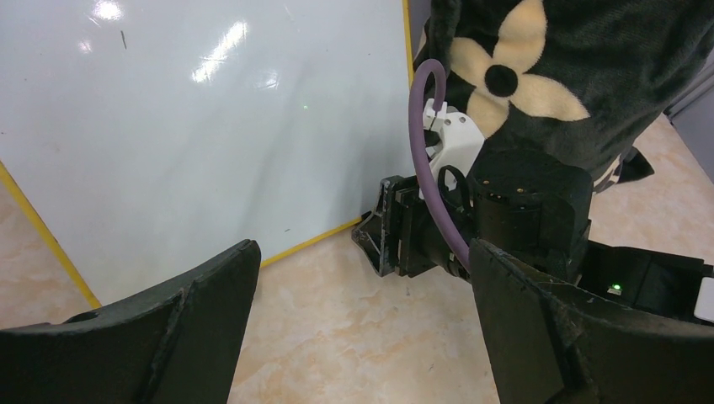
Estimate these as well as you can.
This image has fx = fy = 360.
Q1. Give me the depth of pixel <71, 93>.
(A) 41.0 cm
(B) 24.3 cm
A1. B

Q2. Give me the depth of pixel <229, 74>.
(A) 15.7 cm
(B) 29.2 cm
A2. B

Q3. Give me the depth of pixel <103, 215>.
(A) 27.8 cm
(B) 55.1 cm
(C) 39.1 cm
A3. A

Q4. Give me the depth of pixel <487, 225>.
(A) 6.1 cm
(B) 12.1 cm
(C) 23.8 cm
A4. C

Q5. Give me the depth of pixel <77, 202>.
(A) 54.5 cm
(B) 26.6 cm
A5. B

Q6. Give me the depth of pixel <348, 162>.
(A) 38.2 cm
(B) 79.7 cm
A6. A

